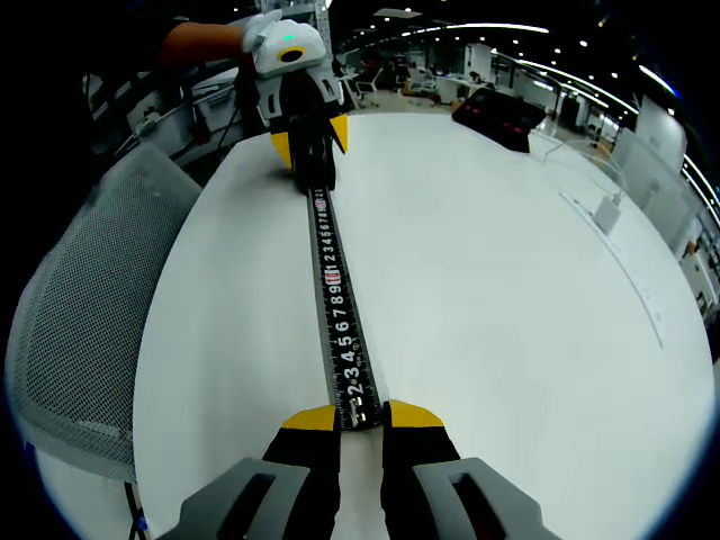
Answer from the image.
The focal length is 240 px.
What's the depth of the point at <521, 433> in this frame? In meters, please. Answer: ~0.105 meters
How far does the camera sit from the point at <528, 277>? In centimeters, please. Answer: ~17.2 centimeters
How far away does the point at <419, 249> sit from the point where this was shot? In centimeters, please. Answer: ~19.8 centimeters
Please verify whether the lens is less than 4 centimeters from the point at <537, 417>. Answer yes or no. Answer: no
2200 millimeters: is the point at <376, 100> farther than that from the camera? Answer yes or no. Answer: yes
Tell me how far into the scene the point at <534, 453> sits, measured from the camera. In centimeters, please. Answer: ~9.4 centimeters
